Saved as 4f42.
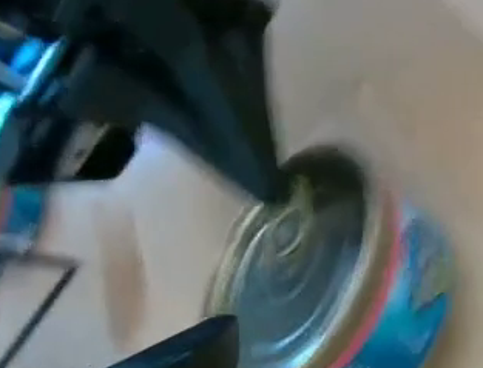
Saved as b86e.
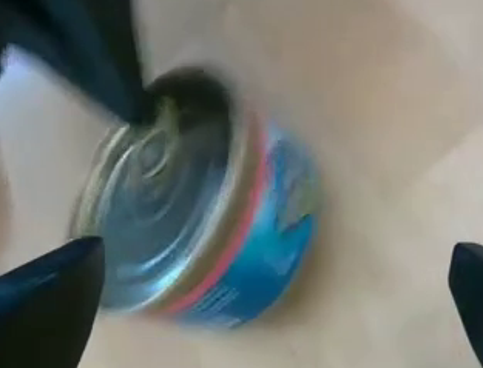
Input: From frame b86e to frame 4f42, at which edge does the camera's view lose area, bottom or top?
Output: bottom
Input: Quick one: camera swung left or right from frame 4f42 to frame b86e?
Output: right
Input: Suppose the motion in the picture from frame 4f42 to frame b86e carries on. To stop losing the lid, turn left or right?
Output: left
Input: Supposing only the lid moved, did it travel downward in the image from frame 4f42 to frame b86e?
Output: no
